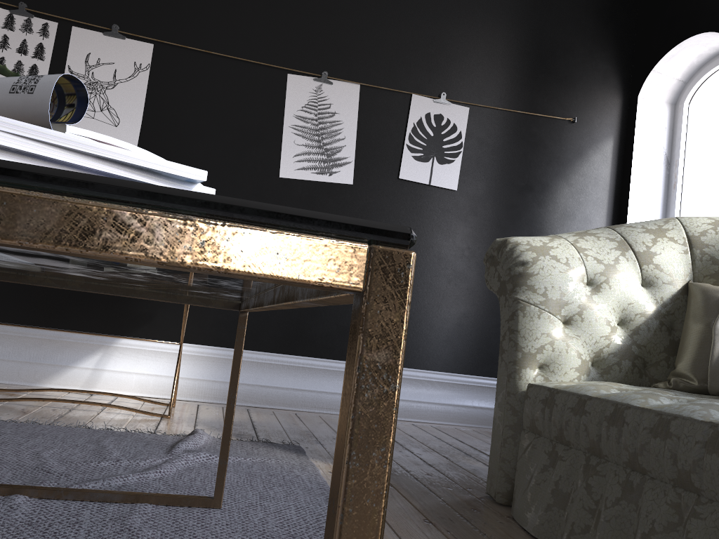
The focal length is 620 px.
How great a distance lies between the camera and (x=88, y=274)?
108cm

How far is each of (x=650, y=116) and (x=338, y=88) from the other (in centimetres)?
222

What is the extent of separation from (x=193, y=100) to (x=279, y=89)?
53cm

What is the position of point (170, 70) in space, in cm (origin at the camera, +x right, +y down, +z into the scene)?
(-113, -127, 373)

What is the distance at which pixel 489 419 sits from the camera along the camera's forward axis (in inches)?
159

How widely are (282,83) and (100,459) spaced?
2.63 metres

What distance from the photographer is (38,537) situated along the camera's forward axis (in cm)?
130

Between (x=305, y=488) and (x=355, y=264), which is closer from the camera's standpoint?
(x=355, y=264)

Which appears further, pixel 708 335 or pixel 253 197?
pixel 253 197

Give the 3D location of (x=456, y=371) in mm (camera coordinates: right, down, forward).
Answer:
(632, 583, 4043)

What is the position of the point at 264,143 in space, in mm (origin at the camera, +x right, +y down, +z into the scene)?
(-586, -853, 3834)

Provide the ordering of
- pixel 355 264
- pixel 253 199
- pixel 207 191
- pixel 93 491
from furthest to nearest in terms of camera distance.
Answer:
pixel 253 199 → pixel 93 491 → pixel 207 191 → pixel 355 264

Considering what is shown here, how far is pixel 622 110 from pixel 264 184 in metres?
2.60

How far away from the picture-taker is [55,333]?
3.50 m

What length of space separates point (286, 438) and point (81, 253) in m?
2.63

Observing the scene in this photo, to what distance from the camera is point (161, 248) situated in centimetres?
27

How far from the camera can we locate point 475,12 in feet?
13.8

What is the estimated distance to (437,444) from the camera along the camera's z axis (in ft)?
10.3

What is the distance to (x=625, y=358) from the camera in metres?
2.16

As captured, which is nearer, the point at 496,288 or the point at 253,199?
the point at 496,288

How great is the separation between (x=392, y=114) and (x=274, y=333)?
1596 millimetres

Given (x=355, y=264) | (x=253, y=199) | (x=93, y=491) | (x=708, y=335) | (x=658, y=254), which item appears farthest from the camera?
(x=253, y=199)

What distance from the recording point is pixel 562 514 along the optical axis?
1.69 meters
